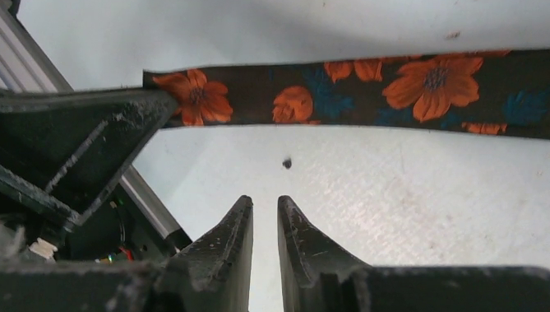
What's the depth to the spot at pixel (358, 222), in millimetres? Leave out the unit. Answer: 231
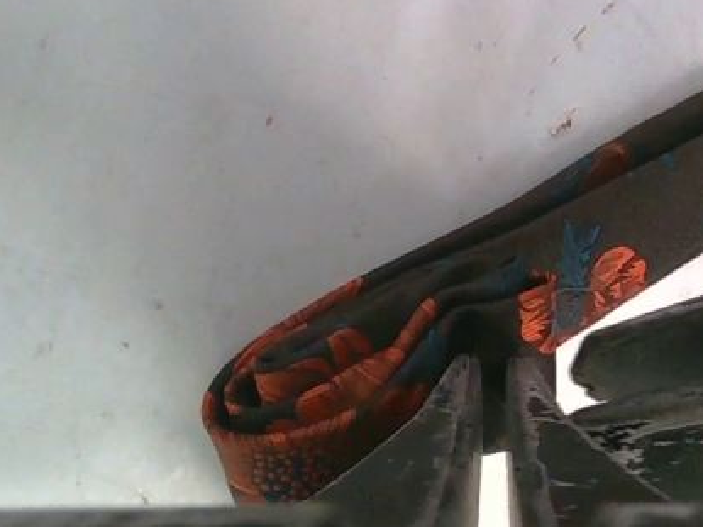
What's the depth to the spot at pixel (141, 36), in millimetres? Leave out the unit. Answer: 123
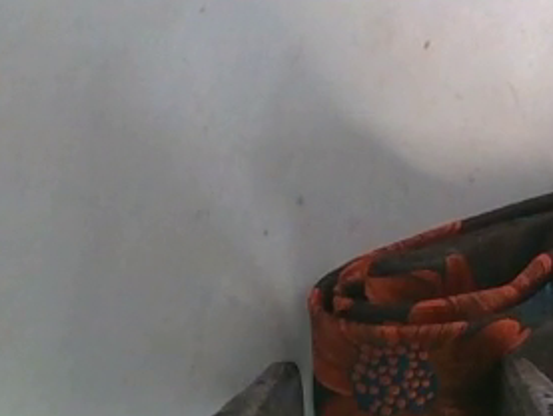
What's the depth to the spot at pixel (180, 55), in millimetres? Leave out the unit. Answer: 133
